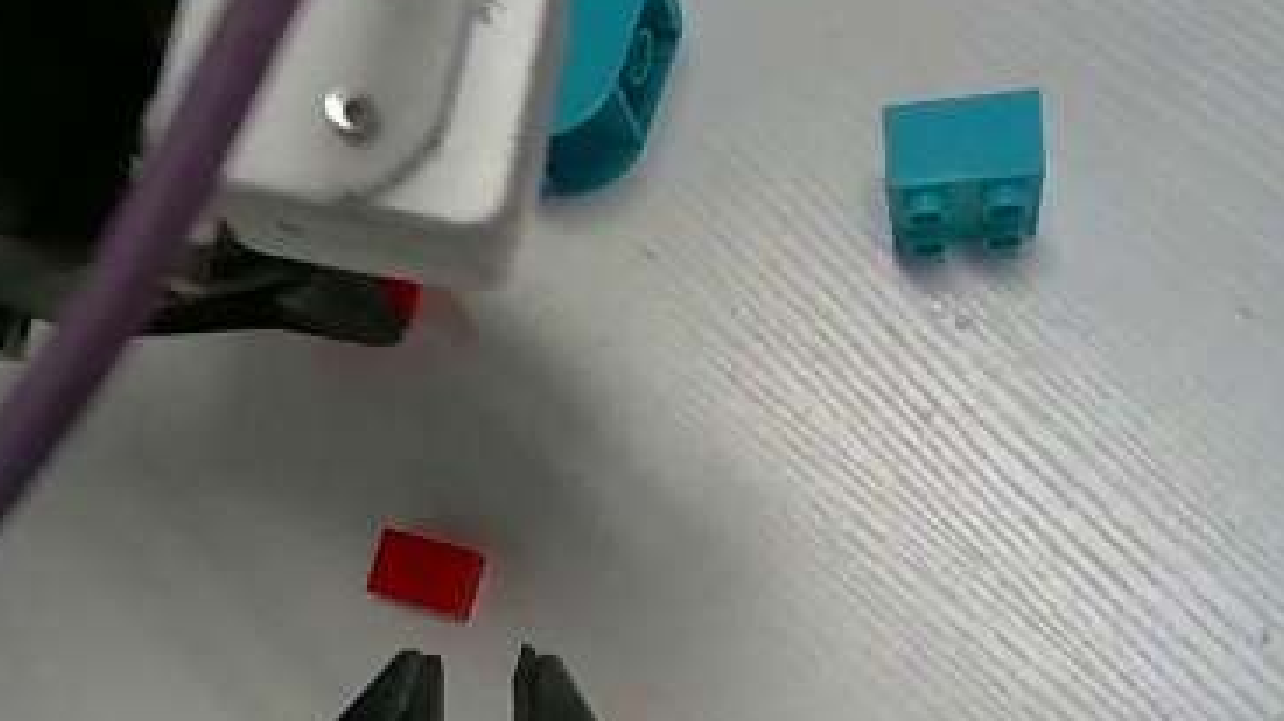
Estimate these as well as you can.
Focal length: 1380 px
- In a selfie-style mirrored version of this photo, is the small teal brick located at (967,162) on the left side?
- yes
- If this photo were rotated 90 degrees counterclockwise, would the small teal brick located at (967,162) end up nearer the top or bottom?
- top
